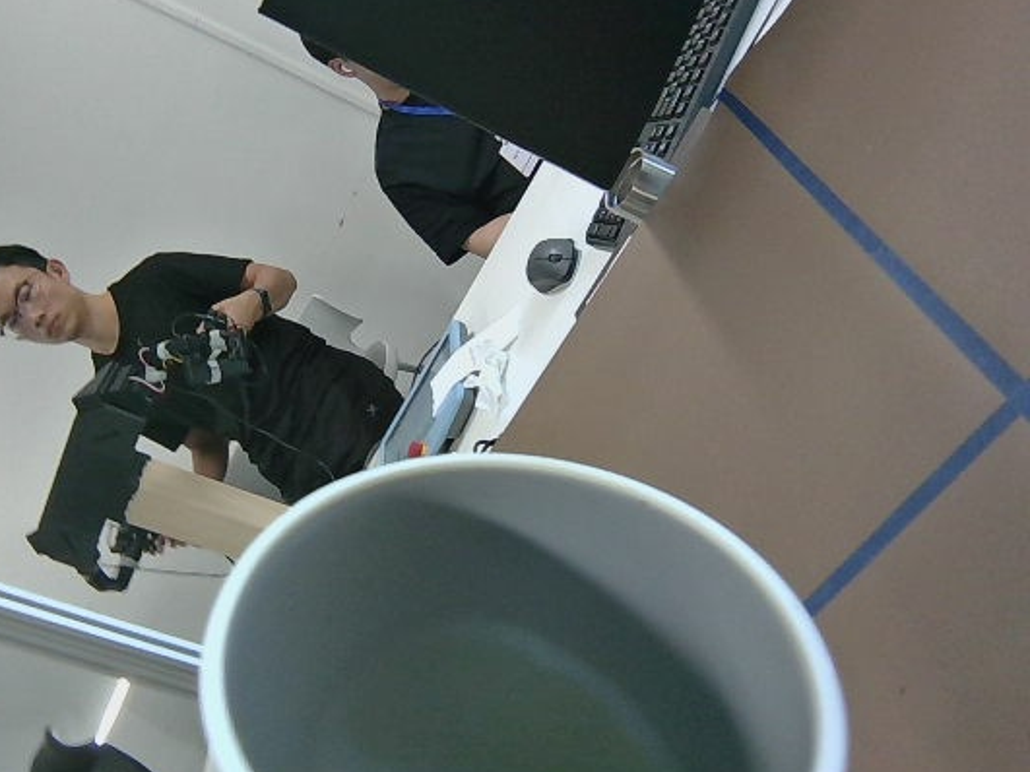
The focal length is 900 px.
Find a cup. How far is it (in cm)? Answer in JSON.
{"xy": [462, 639], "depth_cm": 16.2}
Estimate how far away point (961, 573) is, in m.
0.342
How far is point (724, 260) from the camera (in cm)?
59.6
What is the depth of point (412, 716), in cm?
16.3
